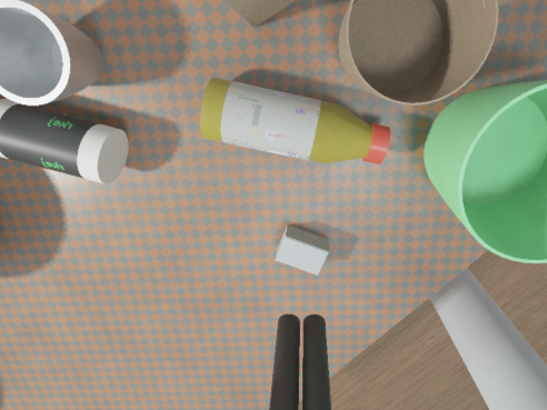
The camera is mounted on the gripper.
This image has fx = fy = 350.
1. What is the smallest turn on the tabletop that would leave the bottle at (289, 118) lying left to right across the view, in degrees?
10
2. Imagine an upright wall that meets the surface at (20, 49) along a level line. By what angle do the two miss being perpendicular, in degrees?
78
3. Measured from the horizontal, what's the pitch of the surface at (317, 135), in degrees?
2
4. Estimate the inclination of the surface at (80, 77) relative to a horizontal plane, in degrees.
81
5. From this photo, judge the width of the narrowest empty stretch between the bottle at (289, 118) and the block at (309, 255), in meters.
0.069
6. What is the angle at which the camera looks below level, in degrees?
69
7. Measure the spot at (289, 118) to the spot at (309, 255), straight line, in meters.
0.122
